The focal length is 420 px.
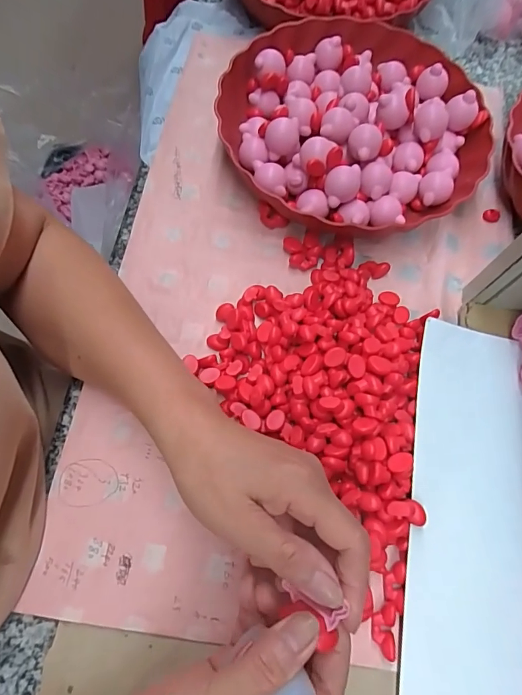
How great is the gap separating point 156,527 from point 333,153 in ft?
1.040

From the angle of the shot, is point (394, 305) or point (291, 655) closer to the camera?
point (291, 655)

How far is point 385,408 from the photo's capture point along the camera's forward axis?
29.3 cm

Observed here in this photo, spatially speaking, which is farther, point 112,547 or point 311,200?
point 311,200

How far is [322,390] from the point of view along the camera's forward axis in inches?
11.85

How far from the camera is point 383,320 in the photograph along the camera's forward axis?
0.342 meters

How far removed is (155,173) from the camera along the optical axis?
0.396 meters

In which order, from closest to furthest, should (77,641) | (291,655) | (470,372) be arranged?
(291,655) < (77,641) < (470,372)

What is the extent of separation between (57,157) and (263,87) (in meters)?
0.965

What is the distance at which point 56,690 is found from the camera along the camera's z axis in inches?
10.11

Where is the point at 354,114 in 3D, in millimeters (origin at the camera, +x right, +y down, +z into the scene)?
(83, -207, 372)

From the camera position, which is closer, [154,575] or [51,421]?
[154,575]

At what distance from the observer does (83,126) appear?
113.0 cm

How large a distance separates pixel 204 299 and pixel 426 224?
0.214m

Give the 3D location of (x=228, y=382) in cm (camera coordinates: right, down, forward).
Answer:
(-2.4, 2.6, 31.2)

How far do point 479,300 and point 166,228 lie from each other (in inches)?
10.79

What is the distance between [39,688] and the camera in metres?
0.256

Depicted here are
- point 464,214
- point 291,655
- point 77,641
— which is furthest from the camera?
point 464,214

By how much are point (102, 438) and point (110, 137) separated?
1.051 metres

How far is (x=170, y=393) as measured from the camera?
254 millimetres

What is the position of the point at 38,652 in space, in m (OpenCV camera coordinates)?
(-0.140, 0.192, 0.263)

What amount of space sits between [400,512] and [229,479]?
130 millimetres

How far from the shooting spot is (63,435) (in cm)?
31.0
